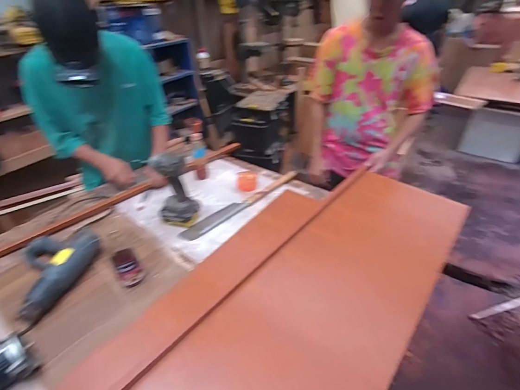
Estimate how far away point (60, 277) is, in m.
0.698
